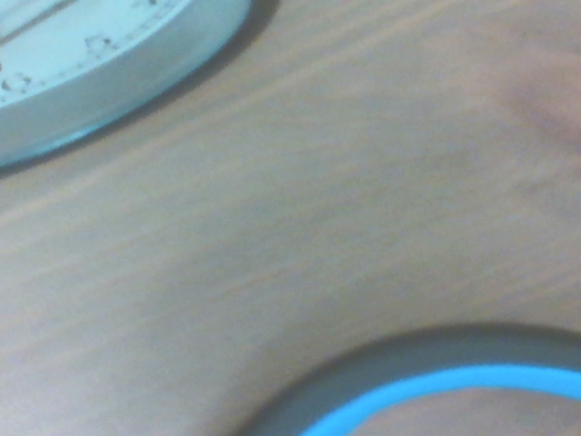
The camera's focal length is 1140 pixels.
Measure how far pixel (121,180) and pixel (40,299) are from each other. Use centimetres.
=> 2.9 centimetres
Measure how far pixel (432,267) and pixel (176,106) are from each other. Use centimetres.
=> 6.2 centimetres
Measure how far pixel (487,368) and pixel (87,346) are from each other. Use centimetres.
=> 7.8 centimetres
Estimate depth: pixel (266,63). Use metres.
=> 0.233 metres
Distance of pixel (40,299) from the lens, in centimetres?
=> 22.7 centimetres
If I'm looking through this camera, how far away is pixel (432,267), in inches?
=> 9.3 inches
